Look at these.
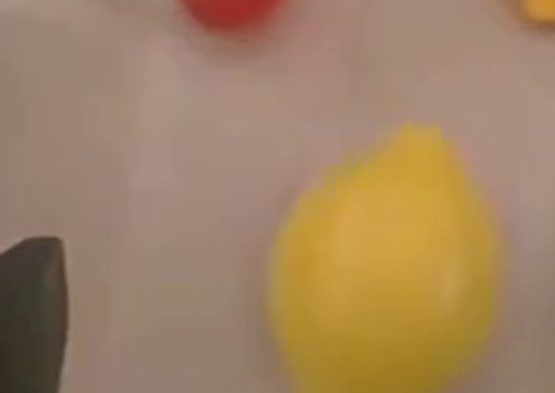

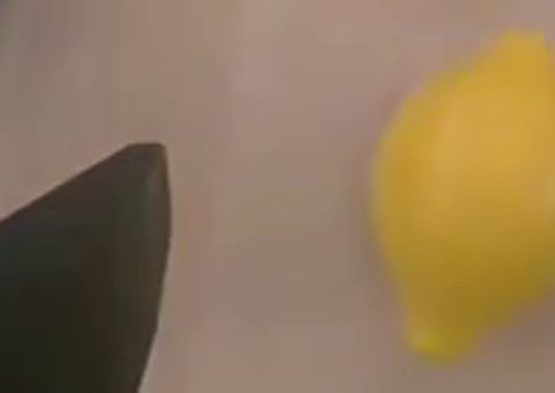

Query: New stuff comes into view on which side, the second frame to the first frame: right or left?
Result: Right
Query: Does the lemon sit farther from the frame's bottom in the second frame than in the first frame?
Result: Yes
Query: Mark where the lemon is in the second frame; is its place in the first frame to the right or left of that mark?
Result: Left
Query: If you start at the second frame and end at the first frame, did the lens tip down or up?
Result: Up
